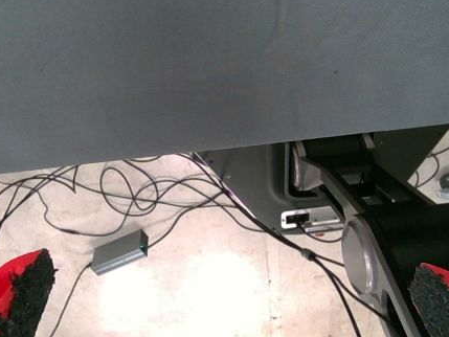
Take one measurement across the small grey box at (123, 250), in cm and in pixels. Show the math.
Physical size ~ 21.3 cm
Endpoints: (92, 263), (148, 240)
Size in pixels = sqrt((148 - 92)**2 + (263 - 240)**2) = 61 px
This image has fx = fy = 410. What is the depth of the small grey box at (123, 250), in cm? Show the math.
Distance = focal length * physical size / size in pixels = 410 * 21.3 / 61 = 143.2 cm
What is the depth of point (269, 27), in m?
0.20
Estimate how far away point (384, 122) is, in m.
0.24
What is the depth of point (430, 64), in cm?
22.0
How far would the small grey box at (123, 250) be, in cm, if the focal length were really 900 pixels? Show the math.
Distance = focal length * physical size / size in pixels = 900 * 21.3 / 61 = 314.3 cm
